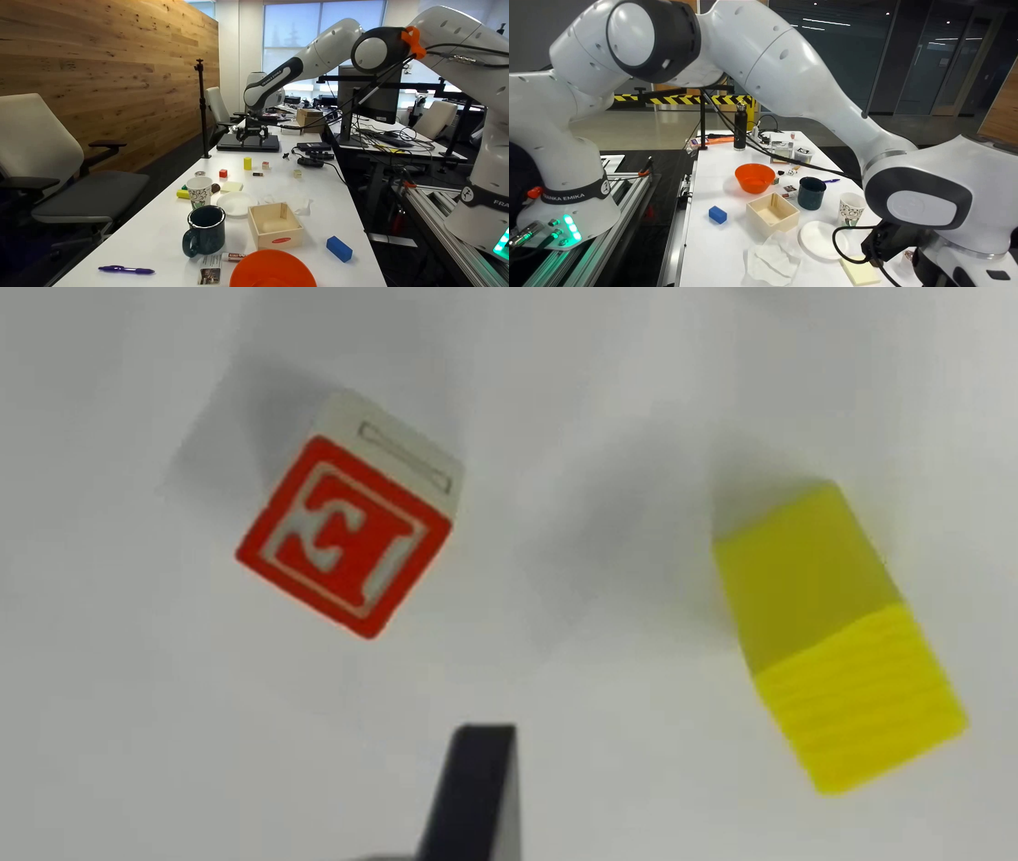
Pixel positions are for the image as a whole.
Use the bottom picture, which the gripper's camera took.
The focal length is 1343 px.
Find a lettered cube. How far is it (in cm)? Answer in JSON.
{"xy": [346, 533], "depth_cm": 23.2}
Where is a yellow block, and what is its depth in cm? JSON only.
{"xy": [845, 652], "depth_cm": 21.2}
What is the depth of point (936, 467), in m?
0.266
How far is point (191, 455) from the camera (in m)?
0.257
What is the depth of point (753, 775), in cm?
29.4
